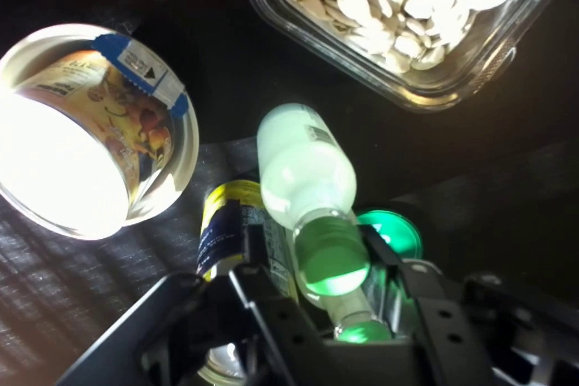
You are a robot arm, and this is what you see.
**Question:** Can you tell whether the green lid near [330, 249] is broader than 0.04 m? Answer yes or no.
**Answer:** no

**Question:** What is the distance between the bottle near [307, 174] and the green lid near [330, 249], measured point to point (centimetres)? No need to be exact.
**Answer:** 5

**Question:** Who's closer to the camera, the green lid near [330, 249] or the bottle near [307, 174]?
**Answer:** green lid

